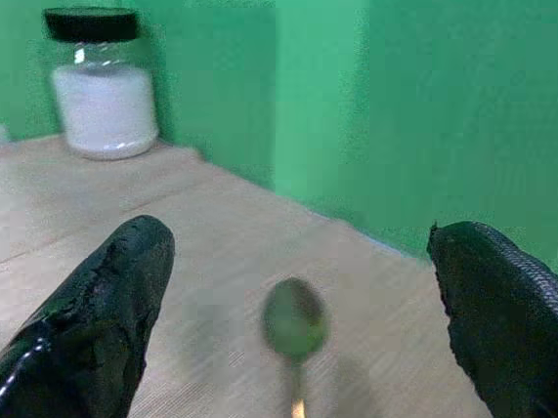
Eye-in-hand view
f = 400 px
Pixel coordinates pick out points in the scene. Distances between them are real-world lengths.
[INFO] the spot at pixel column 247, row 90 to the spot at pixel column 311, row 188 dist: 111mm.
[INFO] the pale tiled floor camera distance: Not in view.
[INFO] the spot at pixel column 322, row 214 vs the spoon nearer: The spoon.
